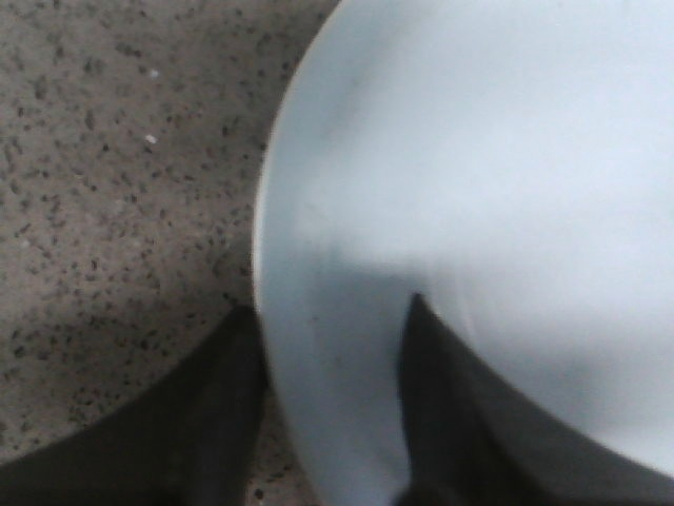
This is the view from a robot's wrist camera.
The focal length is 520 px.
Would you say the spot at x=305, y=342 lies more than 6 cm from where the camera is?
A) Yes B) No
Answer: A
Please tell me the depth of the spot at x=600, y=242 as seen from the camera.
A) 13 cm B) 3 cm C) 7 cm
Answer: A
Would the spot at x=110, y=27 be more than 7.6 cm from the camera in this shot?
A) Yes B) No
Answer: A
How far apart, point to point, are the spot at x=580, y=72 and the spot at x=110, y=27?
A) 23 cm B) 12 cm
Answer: B
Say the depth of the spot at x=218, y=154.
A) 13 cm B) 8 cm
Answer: A
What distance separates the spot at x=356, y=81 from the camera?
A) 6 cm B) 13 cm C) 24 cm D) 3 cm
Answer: B
